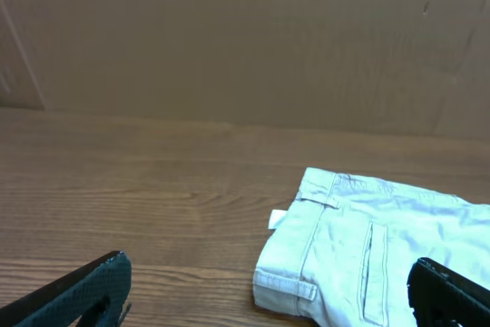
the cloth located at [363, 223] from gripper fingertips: 0.249 m.
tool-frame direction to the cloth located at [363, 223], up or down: Down.
